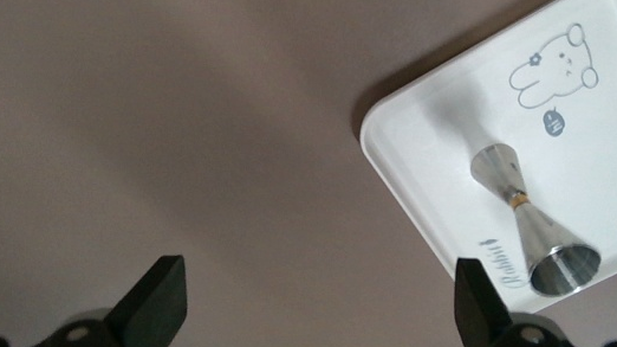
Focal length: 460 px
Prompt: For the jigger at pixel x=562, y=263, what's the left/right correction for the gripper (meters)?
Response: Right by 0.143 metres

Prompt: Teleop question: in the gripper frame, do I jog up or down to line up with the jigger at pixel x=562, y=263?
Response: Down

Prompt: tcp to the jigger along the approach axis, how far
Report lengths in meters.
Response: Approximately 0.116 metres

